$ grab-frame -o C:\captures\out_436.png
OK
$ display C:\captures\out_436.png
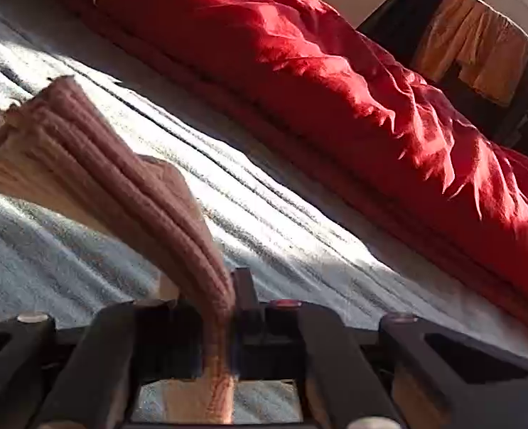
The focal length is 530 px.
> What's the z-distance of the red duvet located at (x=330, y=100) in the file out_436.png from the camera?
68.5 centimetres.
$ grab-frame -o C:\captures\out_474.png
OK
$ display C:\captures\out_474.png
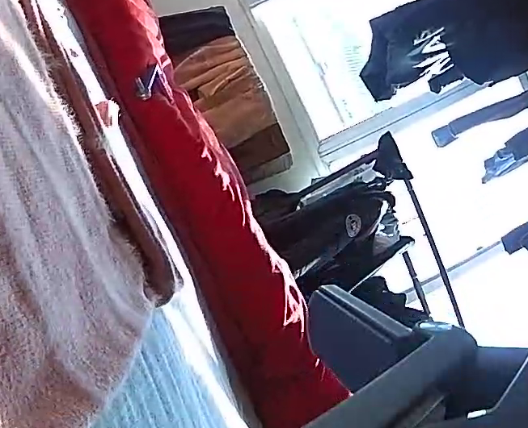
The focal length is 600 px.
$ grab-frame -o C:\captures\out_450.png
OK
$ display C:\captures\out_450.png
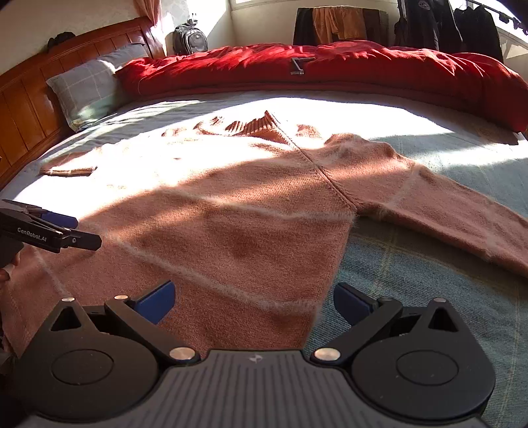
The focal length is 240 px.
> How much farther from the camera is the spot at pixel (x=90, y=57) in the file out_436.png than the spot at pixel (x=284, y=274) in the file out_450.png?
43.5 centimetres.
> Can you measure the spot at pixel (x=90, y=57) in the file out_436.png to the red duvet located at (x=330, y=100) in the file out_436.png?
31.5 centimetres.
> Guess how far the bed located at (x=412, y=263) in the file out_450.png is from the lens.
17.4 centimetres.
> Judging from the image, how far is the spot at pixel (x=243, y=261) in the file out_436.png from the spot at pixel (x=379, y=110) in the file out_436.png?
35.7 centimetres.
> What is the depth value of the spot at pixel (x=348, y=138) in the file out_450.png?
31.6 centimetres.
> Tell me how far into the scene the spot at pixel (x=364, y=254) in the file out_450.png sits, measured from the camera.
19.0 centimetres.
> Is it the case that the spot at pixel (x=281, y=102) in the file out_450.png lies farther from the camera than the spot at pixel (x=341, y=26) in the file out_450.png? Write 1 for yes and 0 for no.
0
